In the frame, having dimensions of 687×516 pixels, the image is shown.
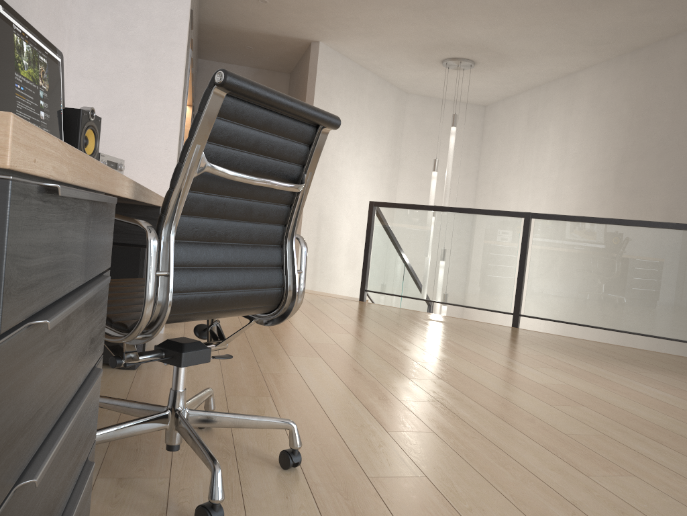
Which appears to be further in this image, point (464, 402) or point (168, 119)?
point (168, 119)

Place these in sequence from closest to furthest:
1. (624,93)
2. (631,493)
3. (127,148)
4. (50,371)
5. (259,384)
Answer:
(50,371)
(631,493)
(259,384)
(127,148)
(624,93)

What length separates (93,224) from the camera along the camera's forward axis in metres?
0.84

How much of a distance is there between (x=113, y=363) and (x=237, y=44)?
6161 millimetres

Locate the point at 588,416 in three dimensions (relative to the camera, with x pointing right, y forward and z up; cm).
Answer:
(106, 256, -68)

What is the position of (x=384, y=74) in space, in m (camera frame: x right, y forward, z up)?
(0.52, 7.56, 2.32)

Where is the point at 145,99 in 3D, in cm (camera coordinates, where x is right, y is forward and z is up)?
(-109, 329, 88)

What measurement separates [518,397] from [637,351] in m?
2.25

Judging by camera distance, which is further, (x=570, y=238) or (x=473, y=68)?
(x=473, y=68)

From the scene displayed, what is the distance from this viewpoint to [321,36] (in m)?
6.30

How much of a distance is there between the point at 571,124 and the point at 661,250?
247 centimetres

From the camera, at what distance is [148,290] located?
123 cm

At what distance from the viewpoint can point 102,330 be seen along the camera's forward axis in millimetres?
1029

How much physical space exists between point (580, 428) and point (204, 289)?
5.60 feet

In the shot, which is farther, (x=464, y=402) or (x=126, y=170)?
(x=126, y=170)

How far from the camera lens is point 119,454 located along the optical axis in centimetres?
167

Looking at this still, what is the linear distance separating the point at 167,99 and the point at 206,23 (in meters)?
3.39

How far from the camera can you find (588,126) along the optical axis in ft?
20.8

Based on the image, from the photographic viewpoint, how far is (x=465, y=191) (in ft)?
28.6

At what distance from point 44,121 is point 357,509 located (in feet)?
5.73

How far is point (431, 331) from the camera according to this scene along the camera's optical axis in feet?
14.6

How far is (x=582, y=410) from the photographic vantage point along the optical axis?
2638 mm

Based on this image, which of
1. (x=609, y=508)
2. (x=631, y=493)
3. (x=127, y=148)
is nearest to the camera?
(x=609, y=508)
